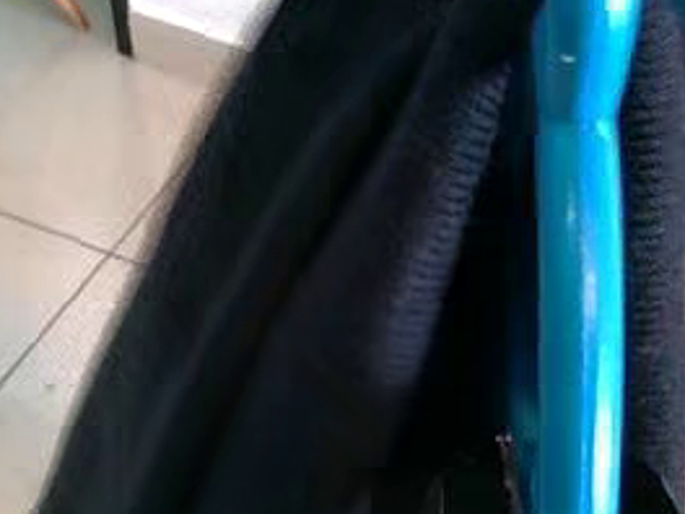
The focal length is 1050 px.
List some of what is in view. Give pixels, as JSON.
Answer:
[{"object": "blue hanger", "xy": [569, 240]}]

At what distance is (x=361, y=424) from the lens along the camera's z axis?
0.11 metres

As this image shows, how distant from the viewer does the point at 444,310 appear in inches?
3.89

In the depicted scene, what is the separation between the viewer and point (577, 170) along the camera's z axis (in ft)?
0.23

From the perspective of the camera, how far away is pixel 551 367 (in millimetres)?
70

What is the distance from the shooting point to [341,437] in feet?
0.36
